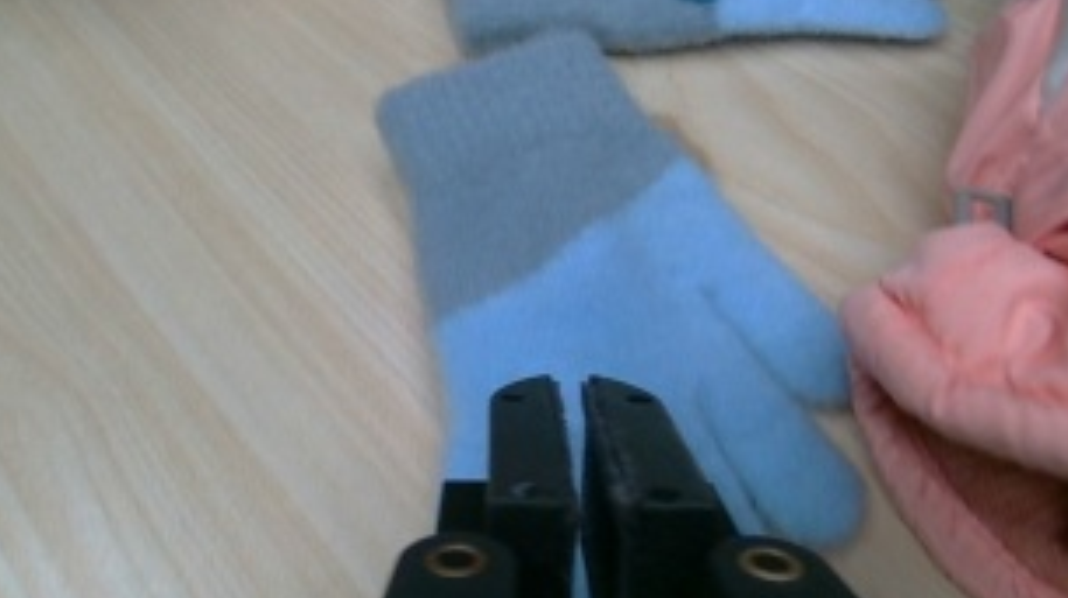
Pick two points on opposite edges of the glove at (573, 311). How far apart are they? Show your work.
Actual span ≈ 7.3 cm
Edges: (434, 338), (785, 271)
Span in the image = √((785 − 434)² + (338 − 271)²) = 357 px
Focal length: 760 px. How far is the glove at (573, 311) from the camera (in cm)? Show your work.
Distance from the camera = focal length × actual span ÷ span in the image = 760 × 7.3 ÷ 357 = 15.5 cm
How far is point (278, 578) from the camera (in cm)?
13.6
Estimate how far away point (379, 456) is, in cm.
14.6
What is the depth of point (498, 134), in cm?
17.5
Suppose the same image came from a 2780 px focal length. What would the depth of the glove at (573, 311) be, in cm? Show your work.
Distance from the camera = focal length × actual span ÷ span in the image = 2780 × 7.3 ÷ 357 = 56.8 cm
